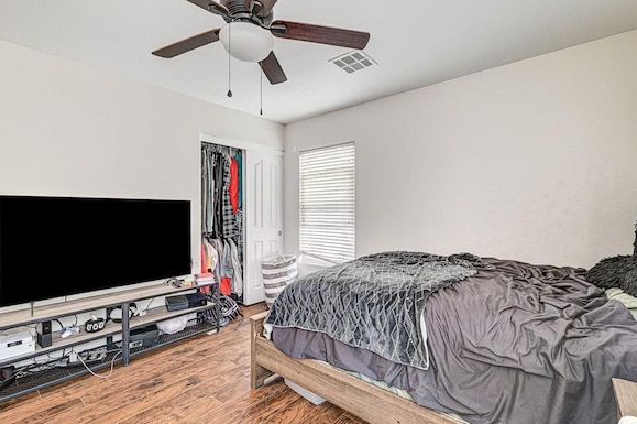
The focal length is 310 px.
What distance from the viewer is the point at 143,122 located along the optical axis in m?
3.22

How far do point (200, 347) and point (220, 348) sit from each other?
202 mm

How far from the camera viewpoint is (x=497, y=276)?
81.0 inches

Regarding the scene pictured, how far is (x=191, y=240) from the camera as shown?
3573 millimetres

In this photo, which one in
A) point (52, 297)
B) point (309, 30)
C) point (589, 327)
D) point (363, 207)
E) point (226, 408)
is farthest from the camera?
point (363, 207)

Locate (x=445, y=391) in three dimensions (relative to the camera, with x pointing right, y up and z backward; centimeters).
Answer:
(58, -82, -138)

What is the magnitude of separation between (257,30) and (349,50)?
122 cm

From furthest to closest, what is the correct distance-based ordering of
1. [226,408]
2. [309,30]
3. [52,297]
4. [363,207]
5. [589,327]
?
[363,207]
[52,297]
[226,408]
[309,30]
[589,327]

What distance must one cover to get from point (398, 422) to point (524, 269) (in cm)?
151

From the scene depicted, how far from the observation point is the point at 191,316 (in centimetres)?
344

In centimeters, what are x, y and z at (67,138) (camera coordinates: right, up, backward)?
(-217, 64, -276)

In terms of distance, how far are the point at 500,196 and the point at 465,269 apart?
106 centimetres

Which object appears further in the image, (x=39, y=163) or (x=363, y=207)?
(x=363, y=207)

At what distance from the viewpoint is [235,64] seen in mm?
2806

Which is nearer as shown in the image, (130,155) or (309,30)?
(309,30)

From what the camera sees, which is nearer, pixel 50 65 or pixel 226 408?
pixel 226 408

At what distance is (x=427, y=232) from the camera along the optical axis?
3.32 meters

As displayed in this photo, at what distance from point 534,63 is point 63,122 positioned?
414 cm

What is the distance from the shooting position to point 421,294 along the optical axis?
5.35 ft

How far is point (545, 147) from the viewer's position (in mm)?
2616

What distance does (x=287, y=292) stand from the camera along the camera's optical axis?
2.10m

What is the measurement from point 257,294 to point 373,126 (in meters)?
2.77

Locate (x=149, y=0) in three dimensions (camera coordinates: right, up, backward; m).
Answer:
(-1.06, 1.33, -1.98)
